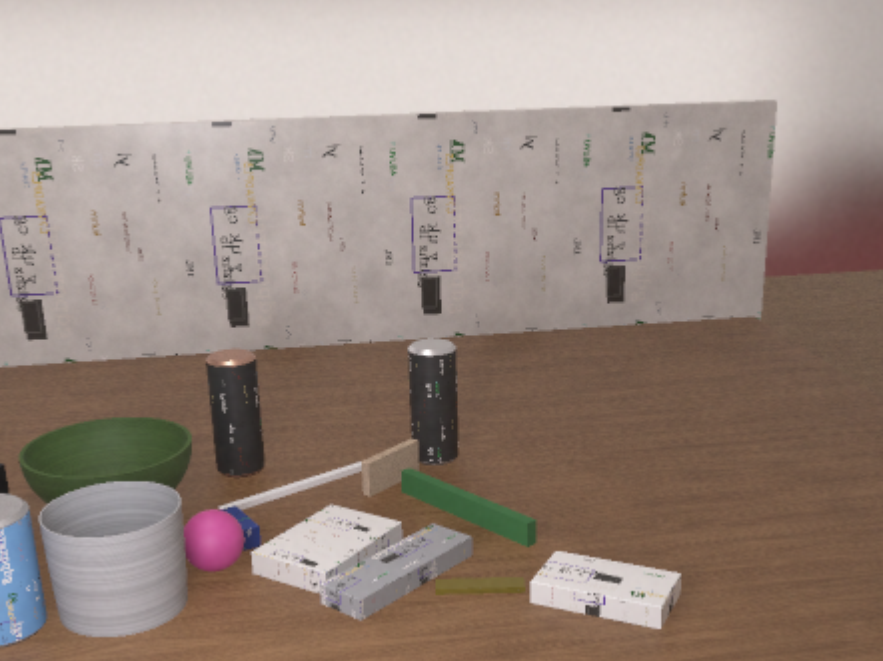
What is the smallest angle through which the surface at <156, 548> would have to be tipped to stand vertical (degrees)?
2°.
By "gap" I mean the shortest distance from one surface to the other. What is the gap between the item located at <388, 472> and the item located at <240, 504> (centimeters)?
4 centimetres.
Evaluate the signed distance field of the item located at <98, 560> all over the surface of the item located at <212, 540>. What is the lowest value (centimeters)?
1 centimetre.
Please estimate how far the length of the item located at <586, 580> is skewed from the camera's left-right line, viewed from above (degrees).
25°.
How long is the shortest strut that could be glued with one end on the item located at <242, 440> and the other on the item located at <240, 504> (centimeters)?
6 centimetres.
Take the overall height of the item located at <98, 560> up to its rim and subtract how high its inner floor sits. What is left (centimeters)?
9 centimetres.
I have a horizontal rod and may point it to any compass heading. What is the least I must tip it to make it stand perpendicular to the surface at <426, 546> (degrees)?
90°.
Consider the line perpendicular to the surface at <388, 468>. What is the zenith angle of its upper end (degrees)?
89°.
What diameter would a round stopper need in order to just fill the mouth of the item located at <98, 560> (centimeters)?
11 centimetres.
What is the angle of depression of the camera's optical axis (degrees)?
16°.
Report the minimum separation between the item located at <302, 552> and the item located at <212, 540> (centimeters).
1 centimetre.
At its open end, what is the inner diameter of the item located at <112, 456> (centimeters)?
16 centimetres.
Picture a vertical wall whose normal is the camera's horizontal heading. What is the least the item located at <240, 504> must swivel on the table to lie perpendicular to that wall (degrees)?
51°.
